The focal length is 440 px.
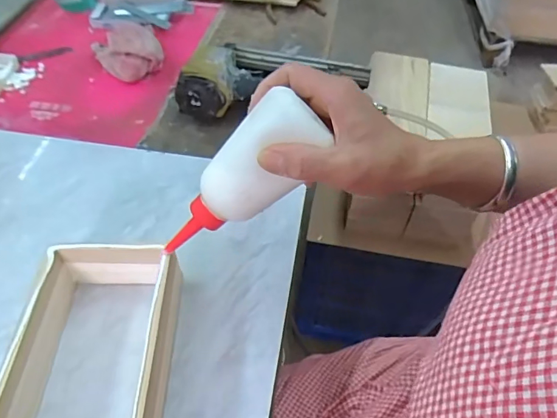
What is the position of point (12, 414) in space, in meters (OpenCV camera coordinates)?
(-0.195, 0.151, 0.326)

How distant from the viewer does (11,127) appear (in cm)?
57.6

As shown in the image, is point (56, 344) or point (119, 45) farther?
point (119, 45)

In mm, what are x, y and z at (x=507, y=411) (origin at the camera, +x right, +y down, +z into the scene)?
(73, 64, 141)

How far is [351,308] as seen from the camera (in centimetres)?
95.7

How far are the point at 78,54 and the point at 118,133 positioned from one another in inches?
7.78

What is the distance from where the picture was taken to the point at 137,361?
14.10 inches

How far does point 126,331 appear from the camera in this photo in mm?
376

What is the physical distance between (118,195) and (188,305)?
0.524ft

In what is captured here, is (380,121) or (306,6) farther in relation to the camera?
(306,6)

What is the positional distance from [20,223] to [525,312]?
0.449m

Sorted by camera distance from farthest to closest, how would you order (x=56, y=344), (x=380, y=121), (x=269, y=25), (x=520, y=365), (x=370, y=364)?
(x=269, y=25) > (x=370, y=364) > (x=56, y=344) > (x=380, y=121) > (x=520, y=365)

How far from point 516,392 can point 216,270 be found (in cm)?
30.6

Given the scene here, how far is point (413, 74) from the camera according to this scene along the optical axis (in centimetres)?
79.7

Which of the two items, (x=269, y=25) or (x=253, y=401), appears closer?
(x=253, y=401)

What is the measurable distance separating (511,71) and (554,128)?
3.422 feet

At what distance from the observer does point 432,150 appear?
0.322 m

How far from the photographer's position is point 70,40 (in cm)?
69.7

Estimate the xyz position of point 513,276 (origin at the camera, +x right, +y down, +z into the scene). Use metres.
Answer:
(0.093, 0.027, 0.176)

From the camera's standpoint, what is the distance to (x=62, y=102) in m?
0.602

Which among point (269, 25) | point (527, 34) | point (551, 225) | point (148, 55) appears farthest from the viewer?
point (527, 34)

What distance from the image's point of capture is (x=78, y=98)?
0.608 m

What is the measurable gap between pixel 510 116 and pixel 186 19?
2.665 feet
